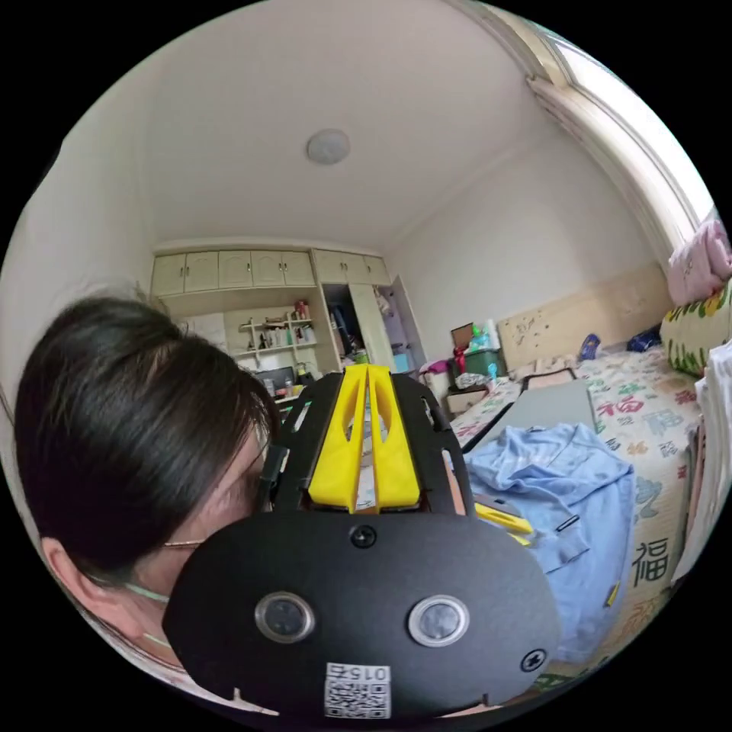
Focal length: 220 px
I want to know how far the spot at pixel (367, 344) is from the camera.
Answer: ~3.57 m
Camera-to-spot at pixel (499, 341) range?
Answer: ~2.65 m
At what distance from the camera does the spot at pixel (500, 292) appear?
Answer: ~2.54 m
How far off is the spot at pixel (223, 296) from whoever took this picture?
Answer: ~2.75 m
